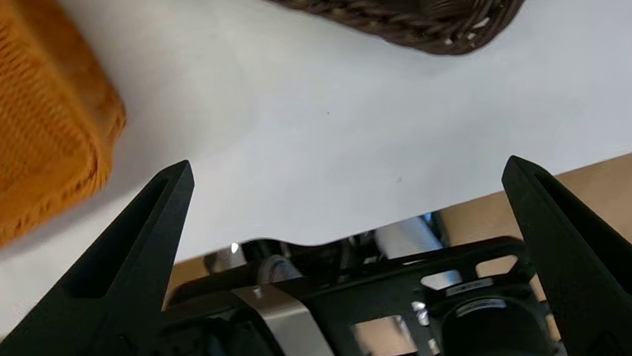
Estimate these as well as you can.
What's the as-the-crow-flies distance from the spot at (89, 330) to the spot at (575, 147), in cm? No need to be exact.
38 cm.
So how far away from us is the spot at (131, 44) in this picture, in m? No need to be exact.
0.36 m.
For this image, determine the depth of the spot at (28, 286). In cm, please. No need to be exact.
48 cm.
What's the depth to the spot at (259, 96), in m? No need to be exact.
0.36 m.
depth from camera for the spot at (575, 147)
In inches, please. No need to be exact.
13 in.
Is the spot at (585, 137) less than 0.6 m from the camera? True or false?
True.
